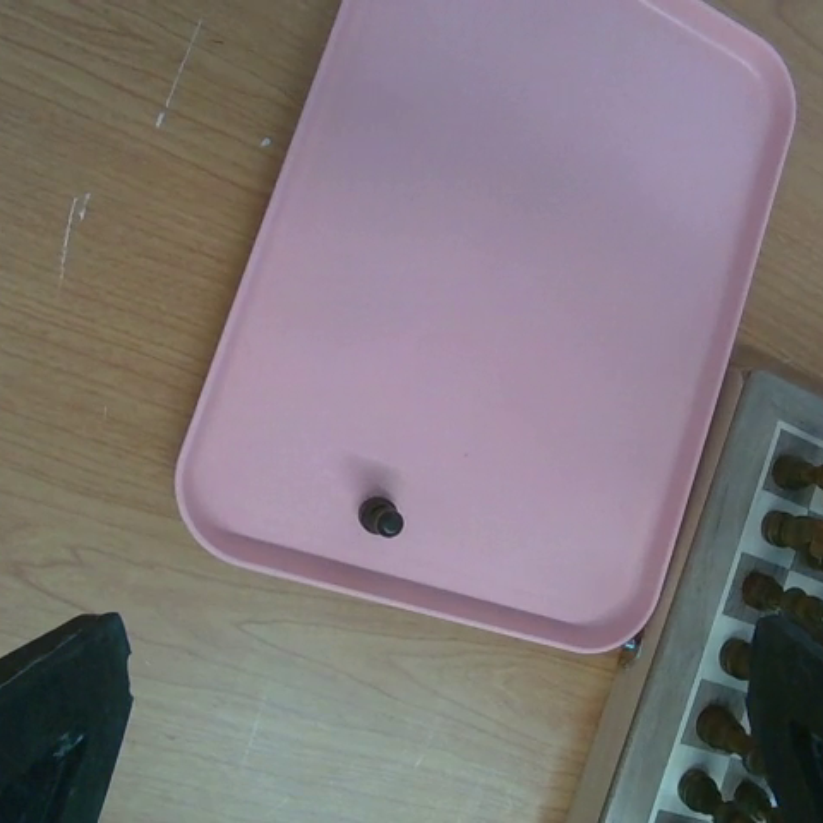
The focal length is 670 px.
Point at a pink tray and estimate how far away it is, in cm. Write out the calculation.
Pixel: (487, 309)
Edges: (264, 224), (728, 359)
Apparent size = sqrt((728 - 264)^2 + (359 - 224)^2) = 483 px
Actual size: about 22.1 cm
Distance from the camera = focal length * actual size / apparent size = 670 * 22.1 / 483 = 30.7 cm
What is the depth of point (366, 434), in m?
0.281
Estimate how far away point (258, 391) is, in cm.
26.8
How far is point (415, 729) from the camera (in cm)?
29.2
